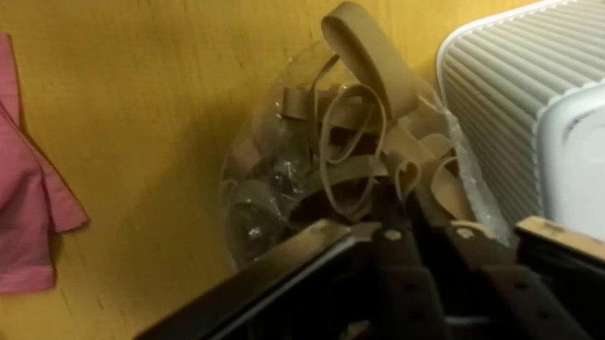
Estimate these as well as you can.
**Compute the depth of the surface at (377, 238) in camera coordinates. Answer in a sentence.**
The camera's distance to the surface at (377, 238) comes out to 125 mm.

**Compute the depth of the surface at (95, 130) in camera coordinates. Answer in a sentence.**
The camera's distance to the surface at (95, 130) comes out to 368 mm.

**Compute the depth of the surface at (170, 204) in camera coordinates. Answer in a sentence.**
The camera's distance to the surface at (170, 204) comes out to 382 mm.

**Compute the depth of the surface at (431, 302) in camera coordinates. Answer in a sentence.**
The camera's distance to the surface at (431, 302) comes out to 92 mm.

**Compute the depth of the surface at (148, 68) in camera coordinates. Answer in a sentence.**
The camera's distance to the surface at (148, 68) comes out to 345 mm.

